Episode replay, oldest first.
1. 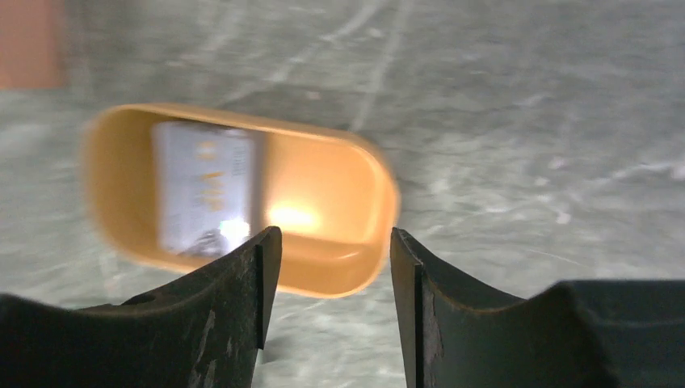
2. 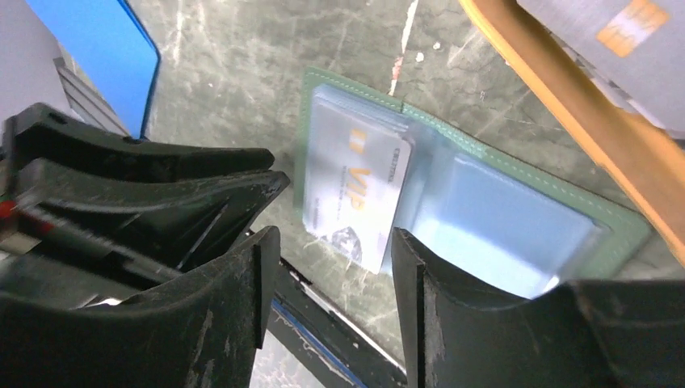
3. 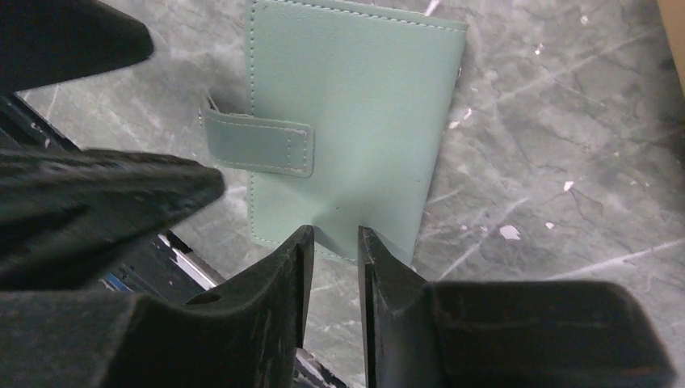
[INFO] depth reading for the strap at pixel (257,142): 0.143 meters
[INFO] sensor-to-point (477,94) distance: 0.134 meters
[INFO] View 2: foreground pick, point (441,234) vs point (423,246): Point (423,246)
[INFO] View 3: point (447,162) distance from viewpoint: 0.146 meters
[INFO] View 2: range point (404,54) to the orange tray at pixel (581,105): 0.080 meters
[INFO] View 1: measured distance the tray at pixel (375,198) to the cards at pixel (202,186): 0.114 meters
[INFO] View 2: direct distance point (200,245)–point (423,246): 0.134 meters
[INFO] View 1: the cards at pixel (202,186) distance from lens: 0.221 meters
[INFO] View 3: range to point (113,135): 0.197 meters
